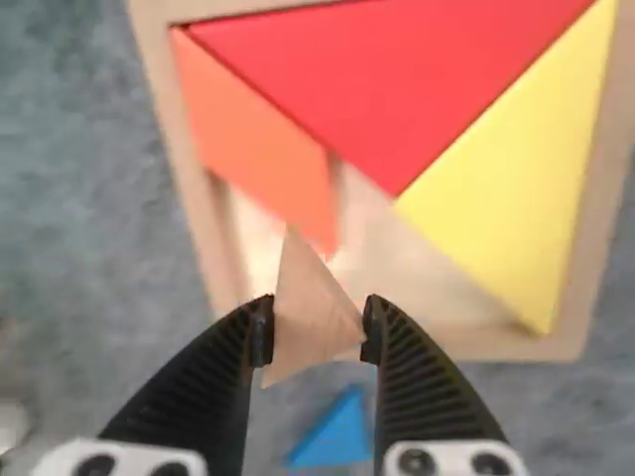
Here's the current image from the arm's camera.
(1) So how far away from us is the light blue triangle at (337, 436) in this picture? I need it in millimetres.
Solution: 178 mm
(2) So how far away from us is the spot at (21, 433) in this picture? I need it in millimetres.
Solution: 200 mm
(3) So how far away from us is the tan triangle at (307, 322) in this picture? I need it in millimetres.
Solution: 114 mm
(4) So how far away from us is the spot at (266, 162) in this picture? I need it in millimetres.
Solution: 126 mm
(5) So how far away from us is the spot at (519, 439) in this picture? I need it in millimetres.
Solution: 180 mm
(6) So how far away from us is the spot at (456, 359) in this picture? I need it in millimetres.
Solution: 155 mm
